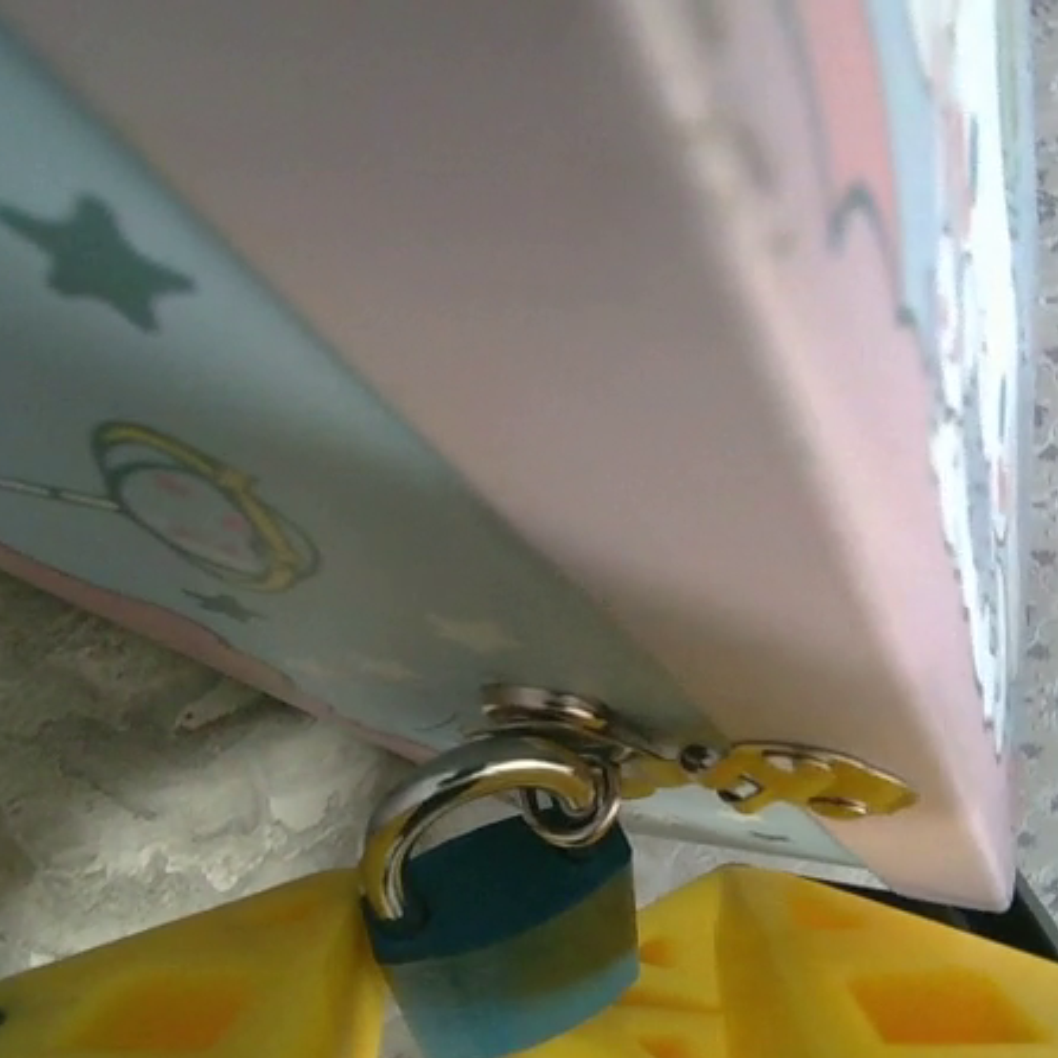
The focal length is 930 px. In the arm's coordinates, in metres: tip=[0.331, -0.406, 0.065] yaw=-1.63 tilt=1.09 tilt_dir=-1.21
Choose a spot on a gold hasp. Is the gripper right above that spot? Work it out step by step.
Gold hasp: pixel (791, 774)
Where the gripper would land: (551, 920)
Error right in the image ≈ 0.003 m
Error up in the image ≈ 0.017 m
Image right, in the arm's axes = (cos(yaw), sin(yaw)) = (cos(-1.63), sin(-1.63)) = (-0.059, -0.998)
Image up, in the arm's axes = (-sin(yaw), cos(yaw)) = (0.998, -0.059)
Move = error right × image right + error up × image up = 0.003 × (-0.059, -0.998) + 0.017 × (0.998, -0.059) = (0.017, -0.004) m
Goal = tip + move = (0.331, -0.406) + (0.017, -0.004) = (0.348, -0.410) m
Distance to move = √(0.017² + (-0.004)²) = 0.017 m
Lined up (within 0.02 m)? 0.017 < 0.02, so yes
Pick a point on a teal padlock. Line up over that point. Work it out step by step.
Teal padlock: pixel (496, 938)
Where the gripper would land: (551, 920)
Error right in the image ≈ -0.012 m
Error up in the image ≈ 0.003 m
Image right, in the arm's axes = (cos(yaw), sin(yaw)) = (cos(-1.63), sin(-1.63)) = (-0.059, -0.998)
Image up, in the arm's axes = (-sin(yaw), cos(yaw)) = (0.998, -0.059)
Move = error right × image right + error up × image up = -0.012 × (-0.059, -0.998) + 0.003 × (0.998, -0.059) = (0.004, 0.012) m
Goal = tip + move = (0.331, -0.406) + (0.004, 0.012) = (0.335, -0.394) m
Distance to move = √(0.004² + 0.012²) = 0.013 m
Lined up before the move (within 0.02 m)? 0.013 < 0.02, so yes
